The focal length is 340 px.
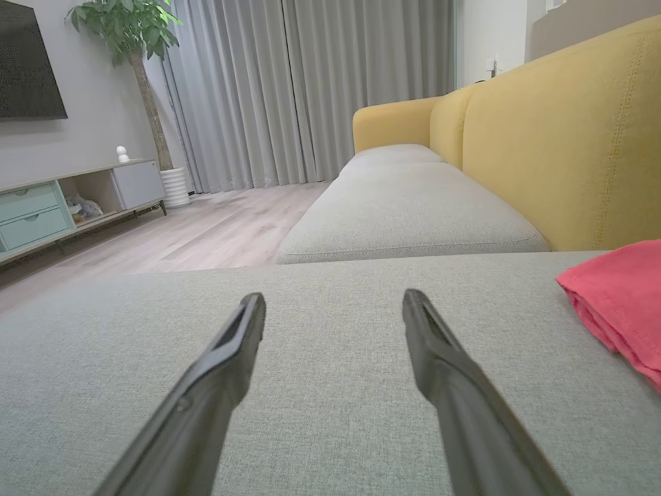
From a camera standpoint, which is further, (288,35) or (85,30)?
(288,35)

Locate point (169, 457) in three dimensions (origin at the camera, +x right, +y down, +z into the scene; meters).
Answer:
(-0.031, 0.040, 0.062)

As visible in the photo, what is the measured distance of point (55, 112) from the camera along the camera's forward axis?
93.30 inches

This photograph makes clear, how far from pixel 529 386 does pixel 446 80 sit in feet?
12.15

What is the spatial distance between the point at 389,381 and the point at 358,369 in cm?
2.8

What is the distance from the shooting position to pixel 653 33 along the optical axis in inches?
19.03

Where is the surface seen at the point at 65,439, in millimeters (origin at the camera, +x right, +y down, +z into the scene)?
(-199, 143, 236)

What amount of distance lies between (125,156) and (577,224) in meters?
3.25

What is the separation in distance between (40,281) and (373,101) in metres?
3.12

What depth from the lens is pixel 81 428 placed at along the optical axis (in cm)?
24.6

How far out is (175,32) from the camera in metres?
3.43

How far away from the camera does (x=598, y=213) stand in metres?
0.56

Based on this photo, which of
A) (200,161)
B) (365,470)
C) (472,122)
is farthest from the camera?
(200,161)

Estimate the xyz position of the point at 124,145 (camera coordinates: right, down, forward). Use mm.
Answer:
(-1844, -922, 3093)

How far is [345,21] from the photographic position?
131.39 inches

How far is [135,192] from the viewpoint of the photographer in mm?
2713

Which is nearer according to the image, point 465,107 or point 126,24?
point 465,107

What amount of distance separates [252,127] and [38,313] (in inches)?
142.63

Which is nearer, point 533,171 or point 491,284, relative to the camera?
point 491,284

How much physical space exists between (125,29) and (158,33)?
25.0 cm

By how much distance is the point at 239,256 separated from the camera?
1.77 meters

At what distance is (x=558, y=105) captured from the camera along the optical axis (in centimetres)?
66.3

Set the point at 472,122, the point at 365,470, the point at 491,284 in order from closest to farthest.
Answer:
the point at 365,470 → the point at 491,284 → the point at 472,122
